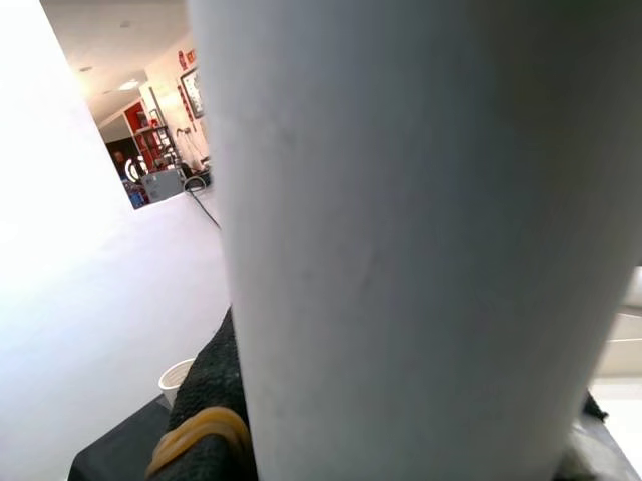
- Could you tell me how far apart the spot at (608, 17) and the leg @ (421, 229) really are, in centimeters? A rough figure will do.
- Straight line: 3cm.
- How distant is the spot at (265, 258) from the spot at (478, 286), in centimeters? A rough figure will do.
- Looks like 3cm.
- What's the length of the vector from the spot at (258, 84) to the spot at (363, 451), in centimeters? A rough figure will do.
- My estimate is 5cm.
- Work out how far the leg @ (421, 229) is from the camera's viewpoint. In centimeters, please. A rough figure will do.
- Around 5cm.
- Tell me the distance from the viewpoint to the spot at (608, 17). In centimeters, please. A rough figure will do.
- It's about 4cm away.
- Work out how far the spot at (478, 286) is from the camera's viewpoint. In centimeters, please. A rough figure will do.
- The depth is 5cm.
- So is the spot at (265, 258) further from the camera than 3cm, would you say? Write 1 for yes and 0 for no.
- 1
